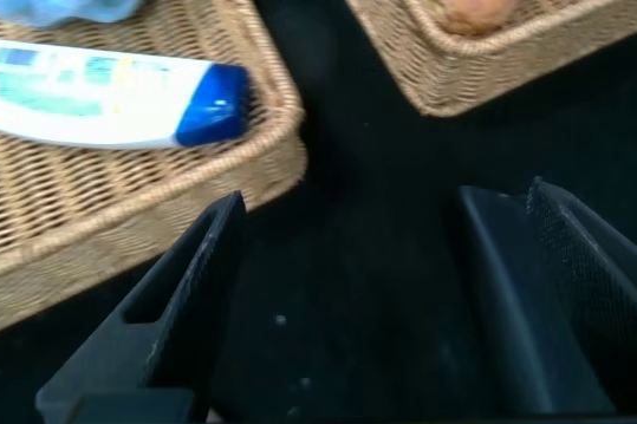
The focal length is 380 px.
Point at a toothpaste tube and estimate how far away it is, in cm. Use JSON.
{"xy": [103, 82], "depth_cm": 21.4}
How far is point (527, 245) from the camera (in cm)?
20.8
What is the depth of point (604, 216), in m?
0.254
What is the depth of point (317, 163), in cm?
25.7
